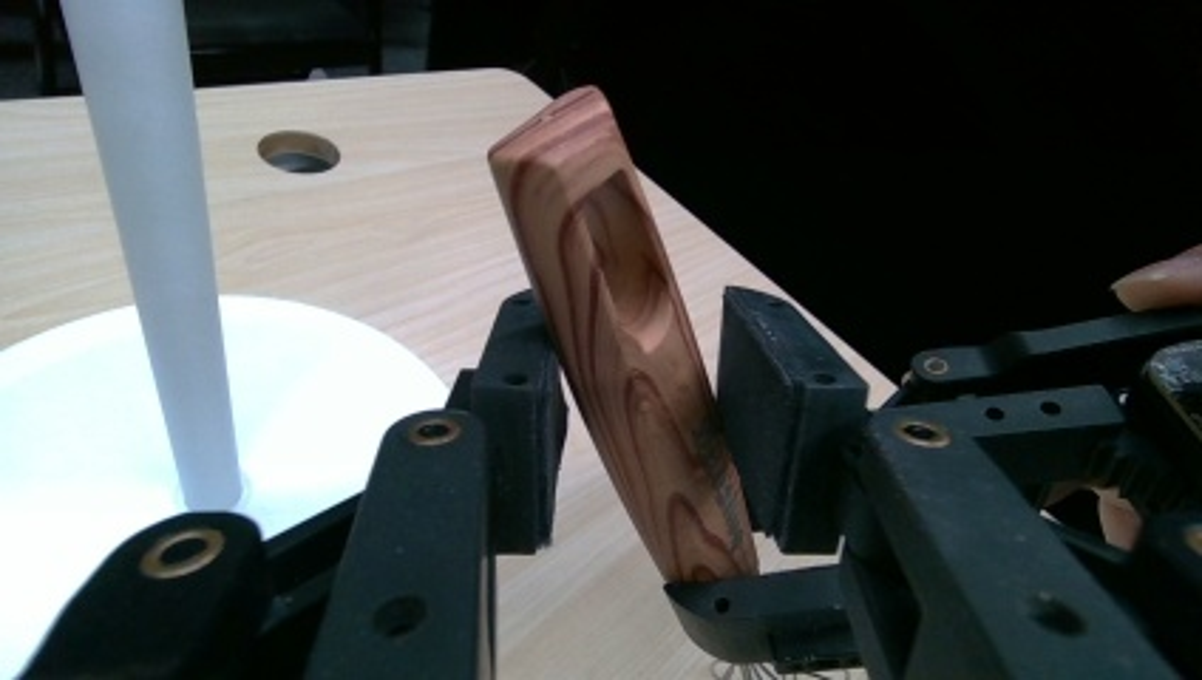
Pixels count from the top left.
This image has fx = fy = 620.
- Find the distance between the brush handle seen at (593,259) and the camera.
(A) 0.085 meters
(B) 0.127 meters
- (A) 0.085 meters
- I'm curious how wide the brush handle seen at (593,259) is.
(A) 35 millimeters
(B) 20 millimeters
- (B) 20 millimeters
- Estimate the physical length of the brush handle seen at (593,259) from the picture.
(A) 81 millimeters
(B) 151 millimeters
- (A) 81 millimeters
